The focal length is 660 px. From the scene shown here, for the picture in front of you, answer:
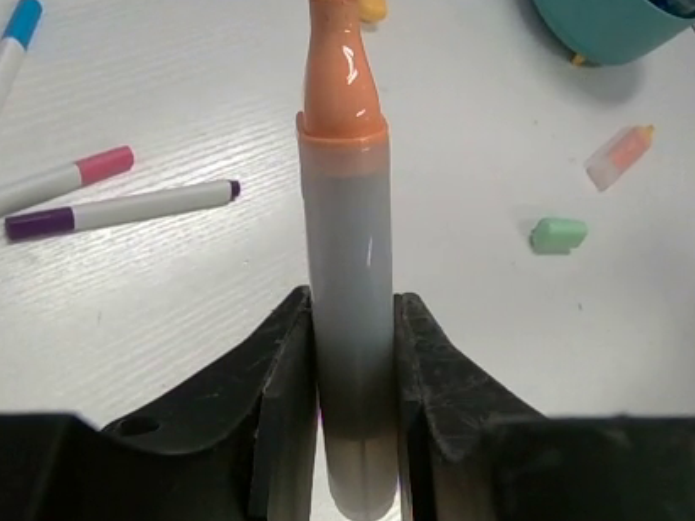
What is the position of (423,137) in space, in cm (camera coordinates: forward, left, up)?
(46.7, -5.5, 8.8)

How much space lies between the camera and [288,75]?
431 mm

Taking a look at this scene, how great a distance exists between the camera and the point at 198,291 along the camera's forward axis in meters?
0.364

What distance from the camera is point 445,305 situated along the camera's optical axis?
0.433 meters

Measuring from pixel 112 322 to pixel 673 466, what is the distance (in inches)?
13.24

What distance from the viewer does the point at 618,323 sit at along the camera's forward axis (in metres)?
0.500

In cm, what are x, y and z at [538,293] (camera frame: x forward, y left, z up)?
(47.3, -13.8, -2.4)

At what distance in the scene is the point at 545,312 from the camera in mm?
470

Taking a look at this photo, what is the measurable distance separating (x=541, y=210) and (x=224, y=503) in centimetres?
47.8

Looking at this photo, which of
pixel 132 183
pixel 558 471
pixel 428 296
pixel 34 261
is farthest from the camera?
pixel 428 296

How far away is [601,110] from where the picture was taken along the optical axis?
1.864ft

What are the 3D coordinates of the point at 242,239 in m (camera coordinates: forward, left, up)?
(0.384, 0.060, 0.012)

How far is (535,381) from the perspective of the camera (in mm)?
448

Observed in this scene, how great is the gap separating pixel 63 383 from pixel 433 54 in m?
0.341

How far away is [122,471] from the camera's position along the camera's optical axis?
3.6 cm

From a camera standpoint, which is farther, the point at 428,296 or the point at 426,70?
the point at 426,70

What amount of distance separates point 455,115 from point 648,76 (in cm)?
25.8

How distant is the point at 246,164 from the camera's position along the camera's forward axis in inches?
15.71

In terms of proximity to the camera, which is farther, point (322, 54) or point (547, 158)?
point (547, 158)

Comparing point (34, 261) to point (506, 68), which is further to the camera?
point (506, 68)

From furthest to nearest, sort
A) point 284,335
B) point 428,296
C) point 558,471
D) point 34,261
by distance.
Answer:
point 428,296 > point 34,261 > point 284,335 > point 558,471

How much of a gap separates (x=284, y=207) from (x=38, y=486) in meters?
0.371

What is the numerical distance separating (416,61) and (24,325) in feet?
1.041
